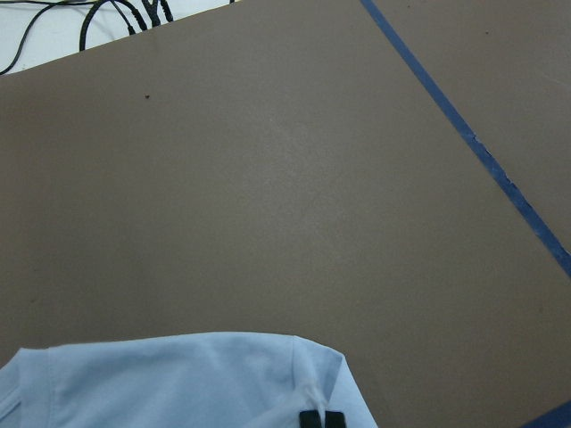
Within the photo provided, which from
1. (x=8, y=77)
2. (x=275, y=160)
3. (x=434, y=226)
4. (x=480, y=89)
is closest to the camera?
(x=434, y=226)

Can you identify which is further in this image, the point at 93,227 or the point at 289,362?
the point at 93,227

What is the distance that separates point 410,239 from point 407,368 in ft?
0.27

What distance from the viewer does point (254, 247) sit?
0.916 ft

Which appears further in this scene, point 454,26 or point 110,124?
point 454,26

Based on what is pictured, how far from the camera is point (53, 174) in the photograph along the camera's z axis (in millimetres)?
313

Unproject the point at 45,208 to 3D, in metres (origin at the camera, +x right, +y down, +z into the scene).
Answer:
(-0.175, -0.003, 0.300)

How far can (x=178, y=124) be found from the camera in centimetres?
32.9

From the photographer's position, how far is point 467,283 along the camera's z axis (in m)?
0.26

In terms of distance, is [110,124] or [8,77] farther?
[8,77]

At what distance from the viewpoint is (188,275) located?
0.27 metres

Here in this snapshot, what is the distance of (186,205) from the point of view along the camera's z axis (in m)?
0.30

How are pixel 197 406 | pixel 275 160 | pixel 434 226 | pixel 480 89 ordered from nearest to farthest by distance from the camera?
pixel 197 406 < pixel 434 226 < pixel 275 160 < pixel 480 89

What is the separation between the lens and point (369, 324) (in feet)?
0.83

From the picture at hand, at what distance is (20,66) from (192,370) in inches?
18.87

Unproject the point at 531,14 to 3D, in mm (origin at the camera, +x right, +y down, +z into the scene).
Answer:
(219, -178, 368)

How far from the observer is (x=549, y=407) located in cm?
22.8

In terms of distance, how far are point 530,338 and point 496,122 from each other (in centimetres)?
16.2

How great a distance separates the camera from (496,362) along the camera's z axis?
240 mm

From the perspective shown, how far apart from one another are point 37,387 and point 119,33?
44.4 centimetres

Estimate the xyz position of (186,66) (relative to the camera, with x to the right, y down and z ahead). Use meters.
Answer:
(-0.086, -0.127, 0.357)

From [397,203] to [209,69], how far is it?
0.644 feet

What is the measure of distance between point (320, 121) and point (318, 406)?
0.672 ft
